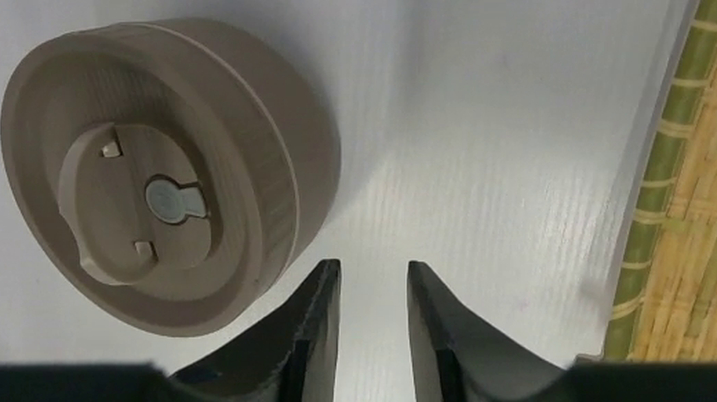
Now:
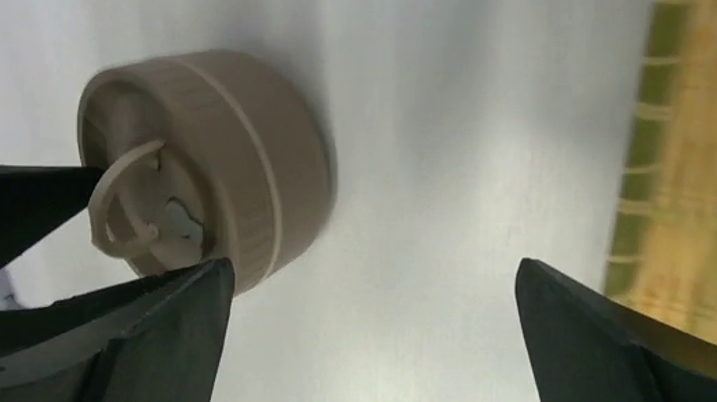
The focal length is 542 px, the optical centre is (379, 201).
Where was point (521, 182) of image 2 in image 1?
[524, 189]
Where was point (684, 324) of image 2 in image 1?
[684, 319]
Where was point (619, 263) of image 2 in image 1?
[632, 268]
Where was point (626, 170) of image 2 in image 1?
[645, 183]
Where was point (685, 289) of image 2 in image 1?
[687, 289]
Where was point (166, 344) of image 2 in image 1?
on the gripper
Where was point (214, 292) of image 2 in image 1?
on the gripper
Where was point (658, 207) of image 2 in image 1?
[670, 216]
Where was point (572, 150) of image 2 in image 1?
[581, 160]
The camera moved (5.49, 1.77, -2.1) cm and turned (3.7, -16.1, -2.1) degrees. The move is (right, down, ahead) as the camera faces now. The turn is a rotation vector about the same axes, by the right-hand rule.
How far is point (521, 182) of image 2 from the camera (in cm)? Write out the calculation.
In image 1: (524, 189)
Lens distortion: small
Corrected for the turn = (524, 189) rotated by (-3.7, 16.1, 2.1) degrees = (706, 234)
Shift in x = 706 - 521 = 185 px
Pixels from centre = 706 - 379 = 327 px
Depth = (focal length × move right - pixels from centre × move ahead) / shift = (542 × 5.49 - 327 × (-2.1)) / 185 = (2975.58 - (-686.7)) / 185 = 3662.28 / 185 = 19.8 cm
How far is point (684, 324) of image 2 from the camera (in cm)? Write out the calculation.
In image 1: (684, 319)
Lens distortion: small
Corrected for the turn = (684, 319) rotated by (-3.7, 16.1, 2.1) degrees = (933, 408)
Shift in x = 933 - 684 = 249 px
Pixels from centre = 933 - 379 = 554 px
Depth = (focal length × move right - pixels from centre × move ahead) / shift = (542 × 5.49 - 554 × (-2.1)) / 249 = (2975.58 - (-1163.4)) / 249 = 4138.98 / 249 = 16.6 cm
